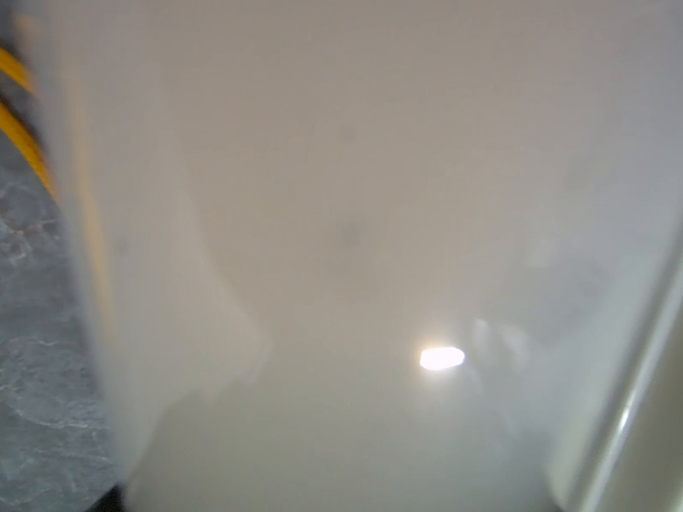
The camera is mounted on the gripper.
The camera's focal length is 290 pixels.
is the spot at pixel <434, 427> further away than 20 centimetres from cam
Yes or no? No
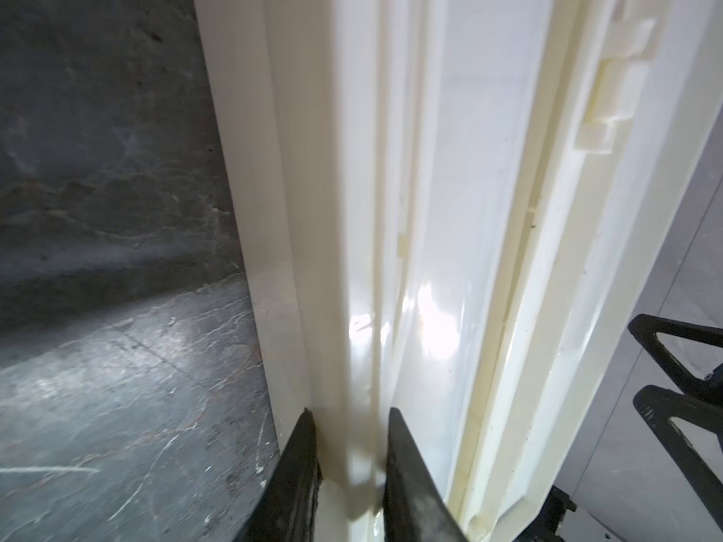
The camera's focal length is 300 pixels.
is the spot at pixel <248, 475> further away than 6 centimetres from cam
Yes or no? Yes
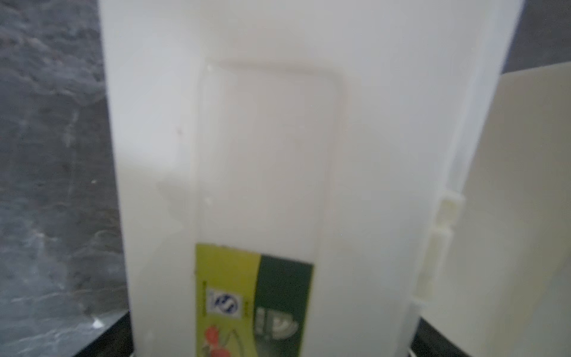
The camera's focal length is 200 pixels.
is the spot at pixel <124, 341> further away than 3.3 centimetres from cam
Yes or no? Yes
